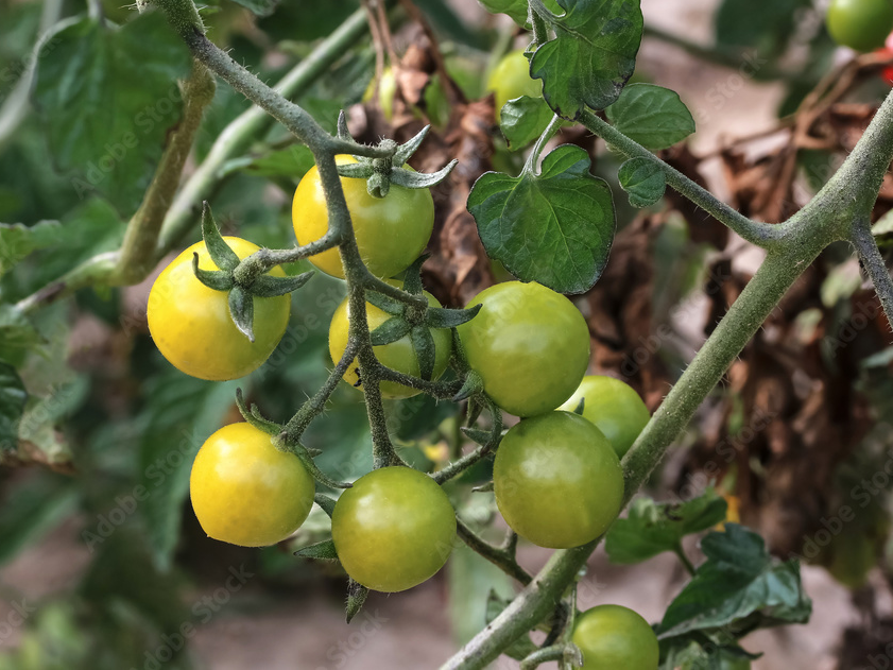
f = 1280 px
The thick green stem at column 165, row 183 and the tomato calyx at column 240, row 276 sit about 10.5 cm from each other.
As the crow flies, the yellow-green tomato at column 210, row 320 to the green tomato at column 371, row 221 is 3.6 cm.
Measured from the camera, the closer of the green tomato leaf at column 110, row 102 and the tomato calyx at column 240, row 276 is the tomato calyx.
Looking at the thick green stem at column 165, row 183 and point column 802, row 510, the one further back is point column 802, row 510.
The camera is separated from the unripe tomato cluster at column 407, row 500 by 24.4 cm.
